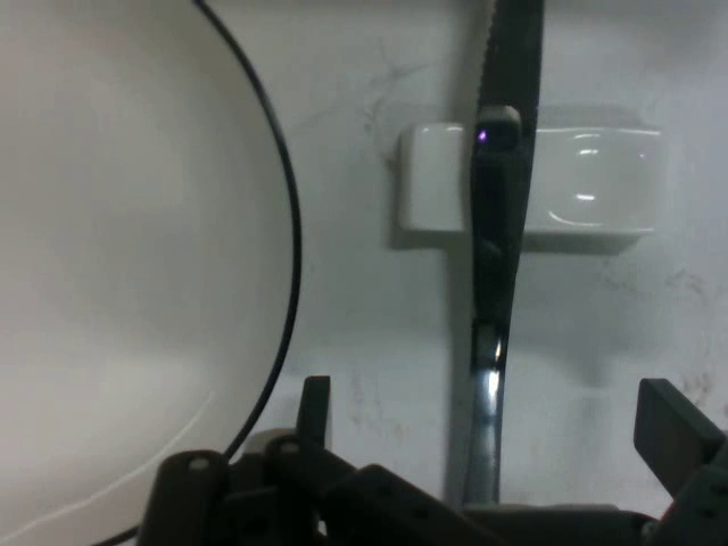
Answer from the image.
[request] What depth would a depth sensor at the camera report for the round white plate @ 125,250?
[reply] 8.2 in
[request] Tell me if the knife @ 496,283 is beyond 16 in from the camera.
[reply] no
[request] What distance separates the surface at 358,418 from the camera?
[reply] 8.5 in
